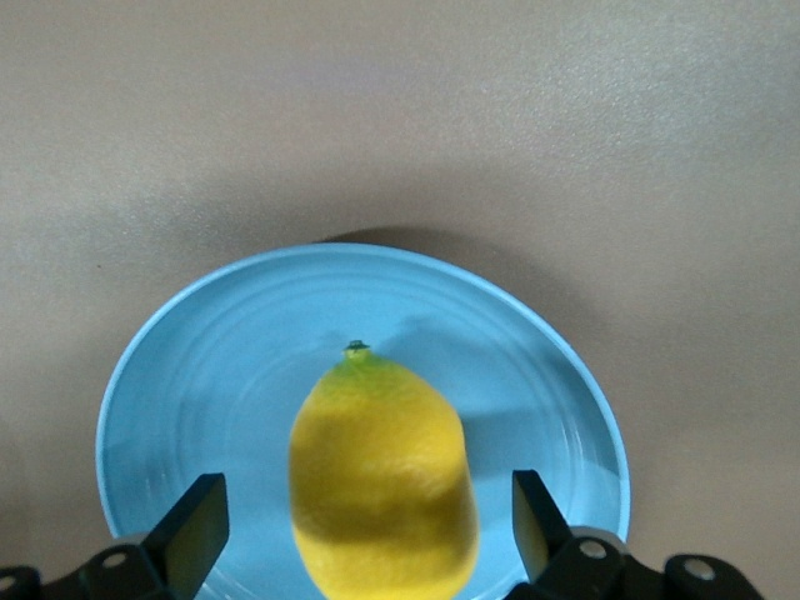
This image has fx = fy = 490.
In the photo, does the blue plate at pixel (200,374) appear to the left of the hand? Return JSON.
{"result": true}

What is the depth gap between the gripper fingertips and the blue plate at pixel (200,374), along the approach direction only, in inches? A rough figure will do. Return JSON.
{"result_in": 1}

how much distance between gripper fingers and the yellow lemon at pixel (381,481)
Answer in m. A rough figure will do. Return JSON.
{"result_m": 0.03}

